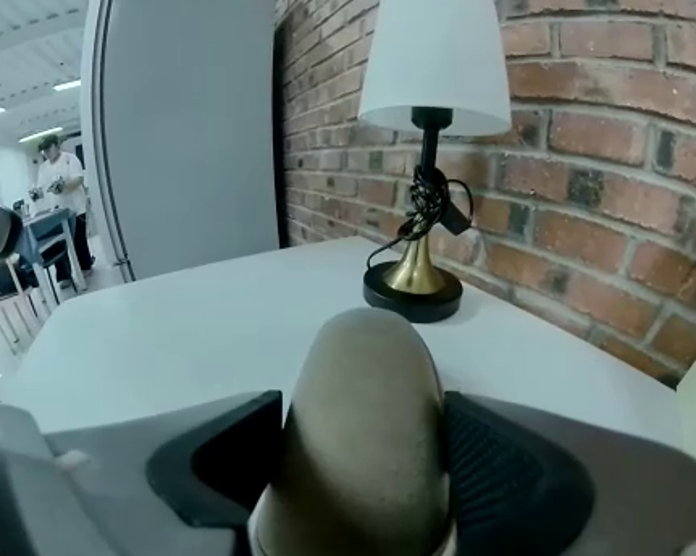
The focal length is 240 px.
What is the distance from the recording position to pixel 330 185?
0.625 m

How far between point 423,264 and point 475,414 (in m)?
0.236

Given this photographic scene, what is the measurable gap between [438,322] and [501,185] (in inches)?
7.93

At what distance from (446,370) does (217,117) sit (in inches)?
32.27

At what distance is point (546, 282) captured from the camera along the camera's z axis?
0.259 meters

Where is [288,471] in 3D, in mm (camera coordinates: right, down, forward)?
(-23, 71, 76)

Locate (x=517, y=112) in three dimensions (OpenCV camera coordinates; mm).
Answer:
(209, -206, 229)

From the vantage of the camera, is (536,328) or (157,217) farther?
(157,217)

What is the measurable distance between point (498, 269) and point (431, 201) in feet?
0.503

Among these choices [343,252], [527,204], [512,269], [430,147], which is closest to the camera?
[430,147]

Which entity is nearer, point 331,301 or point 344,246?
point 331,301

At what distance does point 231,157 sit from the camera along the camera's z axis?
0.663m

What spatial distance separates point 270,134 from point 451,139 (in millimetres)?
610

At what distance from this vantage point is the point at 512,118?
0.778ft

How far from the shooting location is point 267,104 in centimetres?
65.3

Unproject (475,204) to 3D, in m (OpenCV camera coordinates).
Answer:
(0.184, -0.106, 0.319)

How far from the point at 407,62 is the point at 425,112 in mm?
60

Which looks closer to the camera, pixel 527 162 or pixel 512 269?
pixel 527 162

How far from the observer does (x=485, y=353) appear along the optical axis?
0.225 metres

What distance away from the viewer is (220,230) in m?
0.729

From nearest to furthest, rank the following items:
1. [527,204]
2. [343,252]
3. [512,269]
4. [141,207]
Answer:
[527,204]
[512,269]
[343,252]
[141,207]

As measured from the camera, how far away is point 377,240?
524 millimetres

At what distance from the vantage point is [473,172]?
0.306 m
